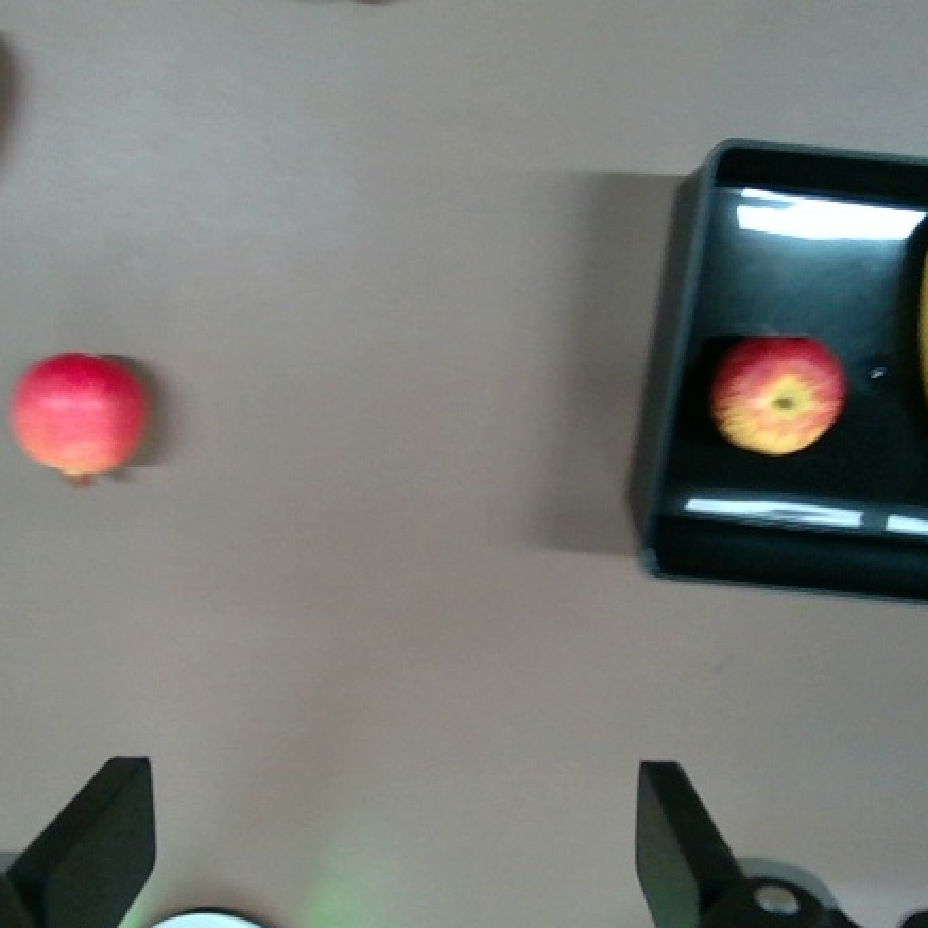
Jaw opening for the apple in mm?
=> roughly 77mm
